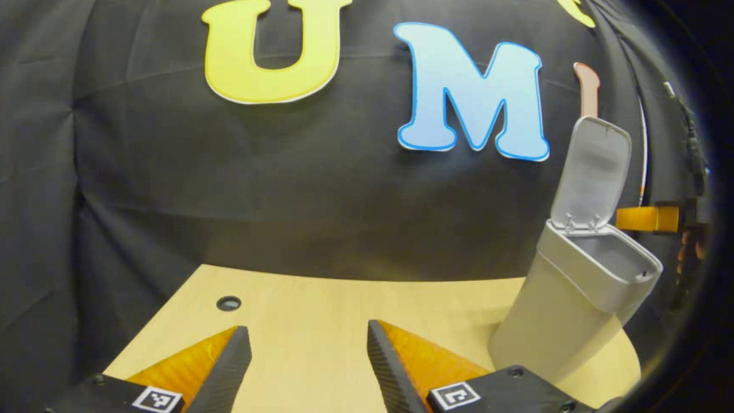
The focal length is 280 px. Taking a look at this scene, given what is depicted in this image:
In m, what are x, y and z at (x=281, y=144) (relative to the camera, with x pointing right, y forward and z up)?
(-0.172, 0.528, 0.148)

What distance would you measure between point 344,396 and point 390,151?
513 millimetres

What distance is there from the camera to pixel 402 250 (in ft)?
2.000

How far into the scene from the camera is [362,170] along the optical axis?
1.782ft

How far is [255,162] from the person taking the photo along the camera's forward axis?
0.539 metres

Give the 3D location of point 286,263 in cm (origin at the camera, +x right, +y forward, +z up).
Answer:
(-19.1, 62.5, -15.9)

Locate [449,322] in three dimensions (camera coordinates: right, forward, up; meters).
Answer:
(0.199, 0.548, -0.289)

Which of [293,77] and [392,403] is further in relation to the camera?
[293,77]

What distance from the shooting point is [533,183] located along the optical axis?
22.32 inches

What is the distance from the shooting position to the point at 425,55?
1.534 ft

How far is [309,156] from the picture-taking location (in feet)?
1.759

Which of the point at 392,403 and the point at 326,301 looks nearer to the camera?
the point at 392,403

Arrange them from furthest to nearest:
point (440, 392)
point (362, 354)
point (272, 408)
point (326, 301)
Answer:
point (326, 301)
point (362, 354)
point (272, 408)
point (440, 392)

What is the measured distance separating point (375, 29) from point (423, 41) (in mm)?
102

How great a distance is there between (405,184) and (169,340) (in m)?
0.602

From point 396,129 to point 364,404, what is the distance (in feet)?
1.853

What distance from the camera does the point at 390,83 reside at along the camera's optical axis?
0.495 m

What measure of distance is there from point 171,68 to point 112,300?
92.0 centimetres

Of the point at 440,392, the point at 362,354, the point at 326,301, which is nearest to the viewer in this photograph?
the point at 440,392

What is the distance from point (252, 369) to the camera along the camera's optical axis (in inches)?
14.19

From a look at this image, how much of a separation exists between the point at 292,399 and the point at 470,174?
581mm

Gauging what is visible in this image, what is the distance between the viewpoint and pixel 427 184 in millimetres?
551

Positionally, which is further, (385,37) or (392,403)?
(385,37)
